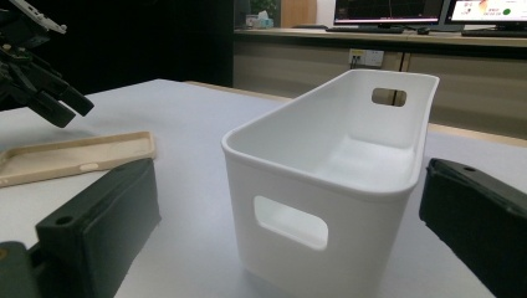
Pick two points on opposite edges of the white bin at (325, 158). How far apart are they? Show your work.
True size ≈ 8.4 cm
Opposite edges: (226, 158), (408, 195)
Apparent size = √((408 − 226)² + (195 − 158)²) = 186 px
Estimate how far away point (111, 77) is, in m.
1.44
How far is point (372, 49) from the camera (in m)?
1.09
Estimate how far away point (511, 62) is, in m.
1.14
